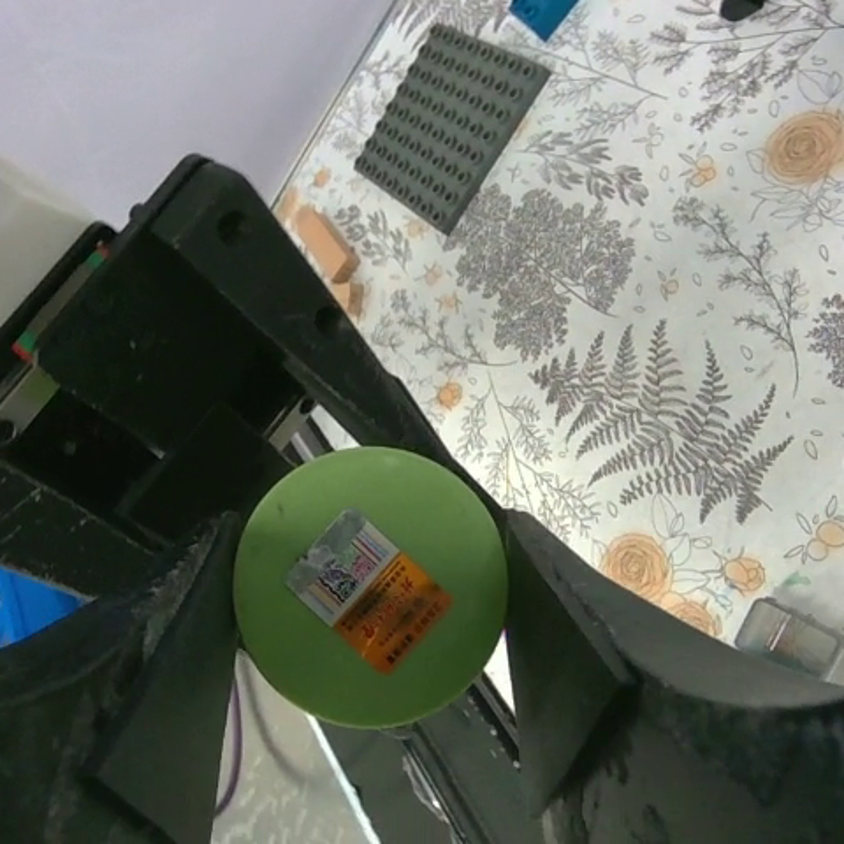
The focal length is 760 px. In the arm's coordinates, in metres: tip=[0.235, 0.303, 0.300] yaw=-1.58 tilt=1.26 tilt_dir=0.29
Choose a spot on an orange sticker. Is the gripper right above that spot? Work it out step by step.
Orange sticker: pixel (403, 602)
Where the gripper would land: (806, 586)
Error right in the image ≈ 0.016 m (measured in the arm's xy plane; from this camera angle, the point appears left of the landing spot)
Error up in the image ≈ -0.016 m
Image right, in the arm's axes = (cos(yaw), sin(yaw)) = (cos(-1.58), sin(-1.58)) = (-0.009, -1.000)
Image up, in the arm's axes = (-sin(yaw), cos(yaw)) = (1.000, -0.009)
Move = error right · image right + error up · image up = 0.016 · (-0.009, -1.000) + (-0.016) · (1.000, -0.009) = (-0.016, -0.016) m
Target = tip + move = (0.235, 0.303) + (-0.016, -0.016) = (0.219, 0.287) m
Length of the move = √((-0.016)² + (-0.016)²) = 0.023 m
Lined up (within 0.02 m)? 0.023 ≥ 0.02, so no
